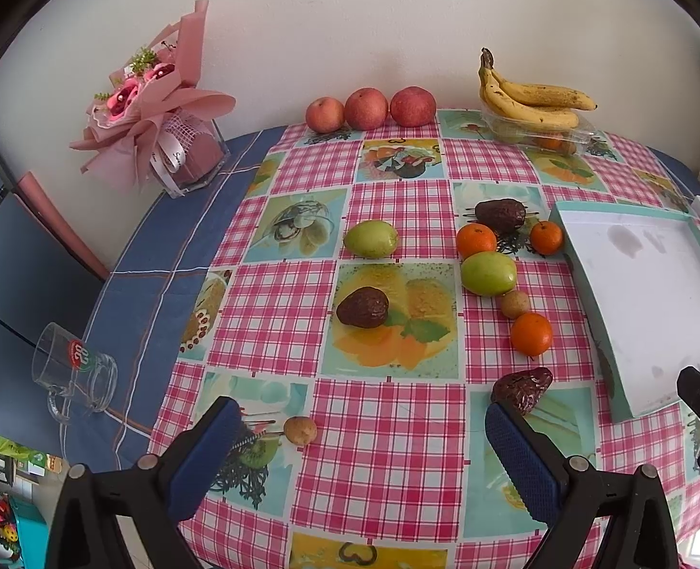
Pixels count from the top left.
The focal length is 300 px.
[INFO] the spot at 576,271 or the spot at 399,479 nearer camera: The spot at 399,479.
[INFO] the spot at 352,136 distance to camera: 0.453 metres.
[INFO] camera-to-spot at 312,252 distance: 0.315 metres.
